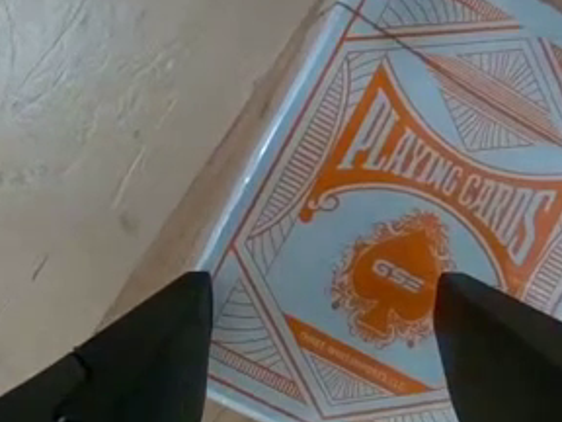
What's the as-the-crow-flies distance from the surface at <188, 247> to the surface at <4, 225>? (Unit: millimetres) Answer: roughly 35 mm
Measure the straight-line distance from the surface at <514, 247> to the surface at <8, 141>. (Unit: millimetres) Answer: roughly 94 mm
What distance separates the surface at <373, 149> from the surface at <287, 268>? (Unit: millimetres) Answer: roughly 25 mm
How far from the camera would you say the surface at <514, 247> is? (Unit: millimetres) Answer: roughly 113 mm
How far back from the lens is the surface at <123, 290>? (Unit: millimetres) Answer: roughly 123 mm
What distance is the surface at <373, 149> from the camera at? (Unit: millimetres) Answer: roughly 107 mm
